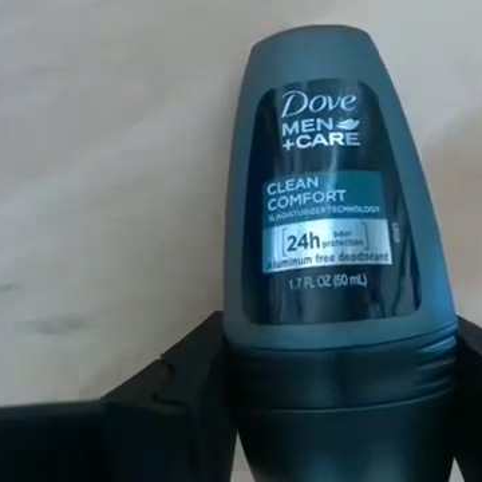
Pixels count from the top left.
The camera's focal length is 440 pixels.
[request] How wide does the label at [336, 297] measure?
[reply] 0.029 m
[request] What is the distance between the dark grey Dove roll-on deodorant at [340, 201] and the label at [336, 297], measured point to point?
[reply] 0.017 m
